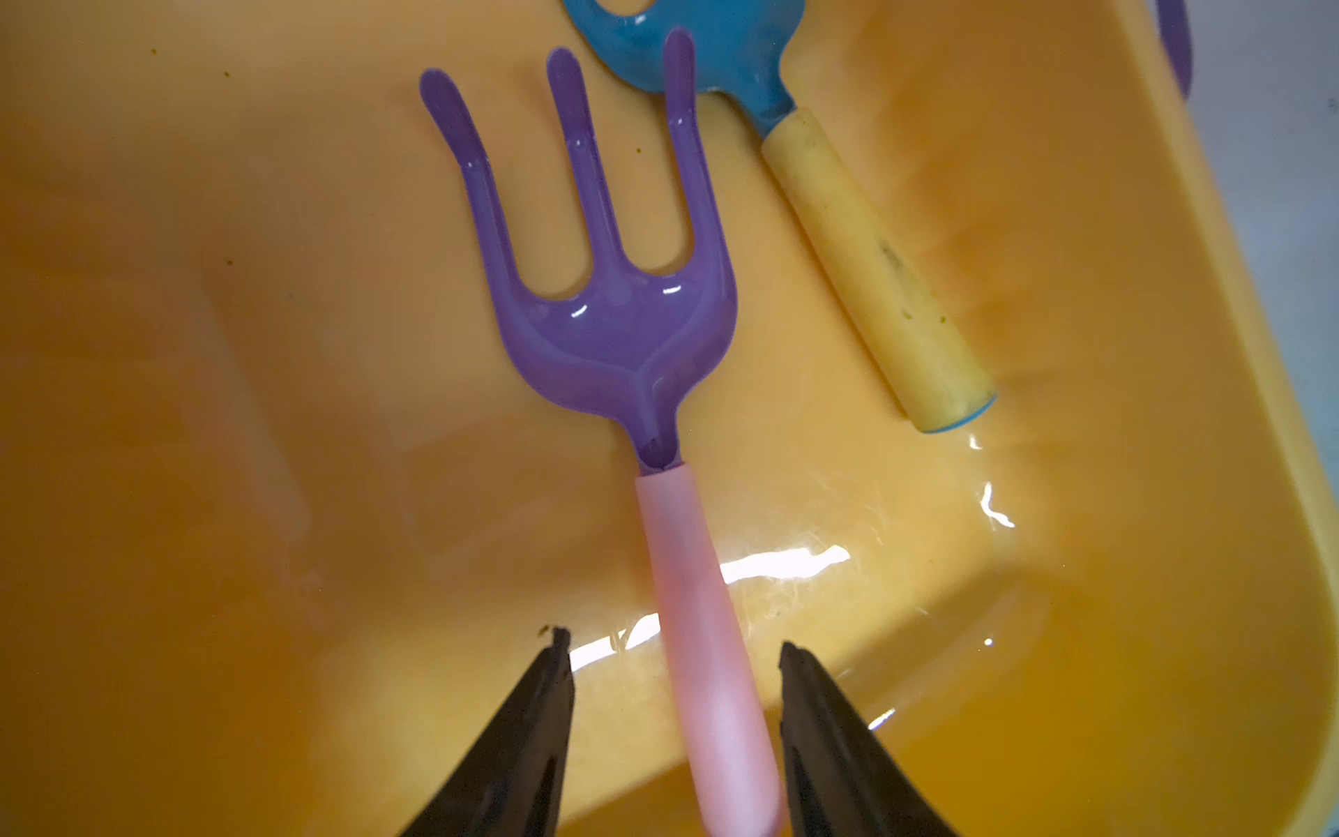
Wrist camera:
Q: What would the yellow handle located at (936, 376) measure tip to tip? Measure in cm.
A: Around 10.1 cm.
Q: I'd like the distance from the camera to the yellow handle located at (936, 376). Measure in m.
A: Around 0.141 m.
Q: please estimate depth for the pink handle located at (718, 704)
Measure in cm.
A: Around 12.9 cm.
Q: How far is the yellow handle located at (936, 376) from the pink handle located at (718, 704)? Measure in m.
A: Around 0.109 m.
